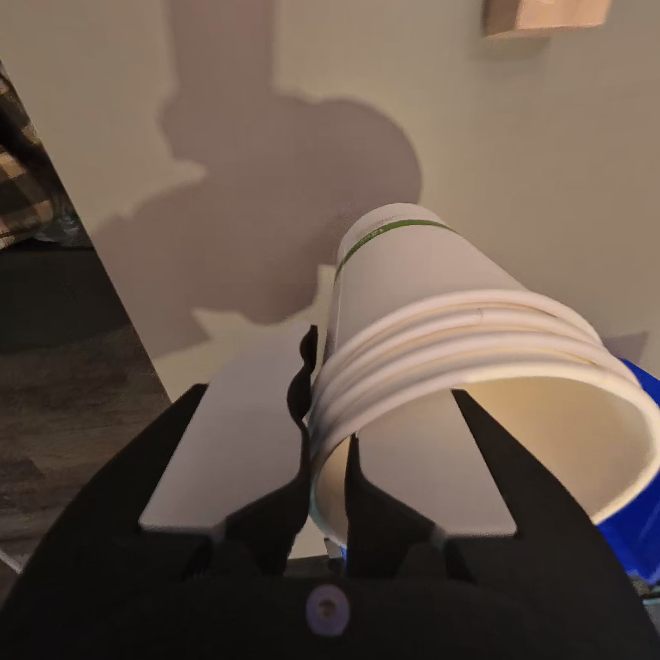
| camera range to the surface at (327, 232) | 25.4 centimeters. |
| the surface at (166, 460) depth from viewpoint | 7.3 centimeters. |
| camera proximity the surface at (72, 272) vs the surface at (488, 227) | The surface at (488, 227). |
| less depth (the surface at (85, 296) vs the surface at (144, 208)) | The surface at (144, 208). |
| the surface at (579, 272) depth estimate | 28.0 centimeters. |
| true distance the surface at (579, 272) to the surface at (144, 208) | 30.6 centimeters. |
